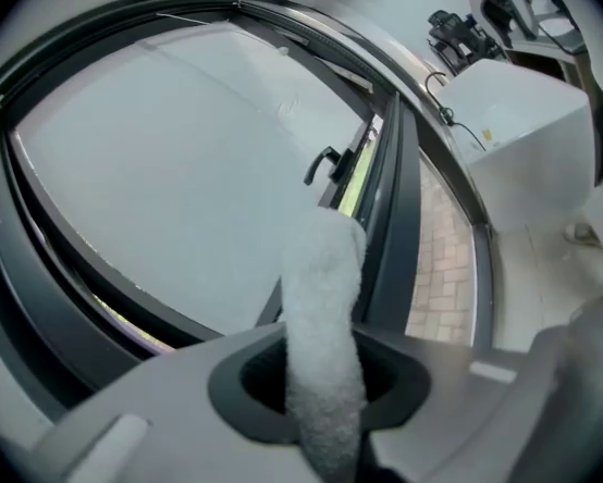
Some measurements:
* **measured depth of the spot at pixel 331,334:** 3.2in
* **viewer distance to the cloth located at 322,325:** 3.3in
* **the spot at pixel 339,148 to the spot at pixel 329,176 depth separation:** 2.2in
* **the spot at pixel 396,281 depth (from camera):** 5.8in
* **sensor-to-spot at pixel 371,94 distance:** 16.9in
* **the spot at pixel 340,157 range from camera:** 12.1in
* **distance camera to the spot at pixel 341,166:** 11.8in
